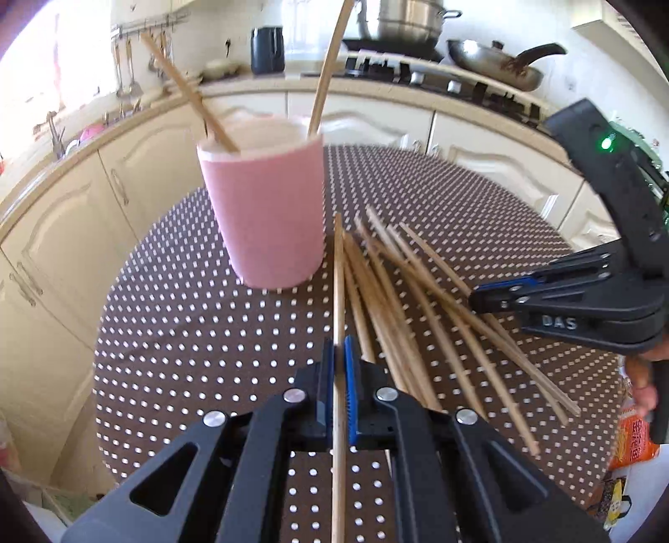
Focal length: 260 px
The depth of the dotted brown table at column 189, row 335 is 17 centimetres.
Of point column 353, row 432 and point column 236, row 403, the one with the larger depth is point column 236, row 403.
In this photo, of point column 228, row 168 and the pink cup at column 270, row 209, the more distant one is the pink cup at column 270, row 209.
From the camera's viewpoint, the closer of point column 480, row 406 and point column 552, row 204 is point column 480, row 406.
